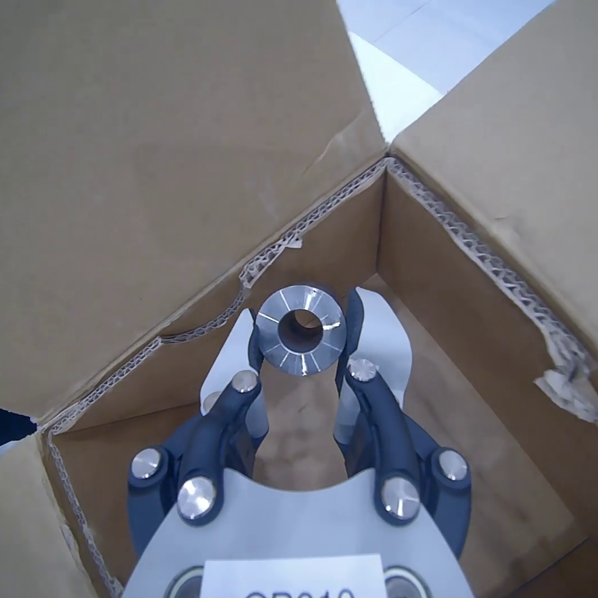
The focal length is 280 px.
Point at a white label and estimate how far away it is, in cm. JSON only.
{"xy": [356, 576], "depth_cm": 5.5}
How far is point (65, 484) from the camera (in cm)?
14.3
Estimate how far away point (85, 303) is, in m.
0.118
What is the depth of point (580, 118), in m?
0.097
